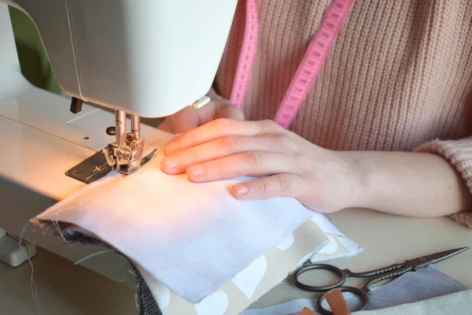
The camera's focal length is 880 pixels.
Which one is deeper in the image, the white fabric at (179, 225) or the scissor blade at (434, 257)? the scissor blade
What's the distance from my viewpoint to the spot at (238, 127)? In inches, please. approximately 25.8 in
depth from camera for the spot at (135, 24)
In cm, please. approximately 52.4 cm
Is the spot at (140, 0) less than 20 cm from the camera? no
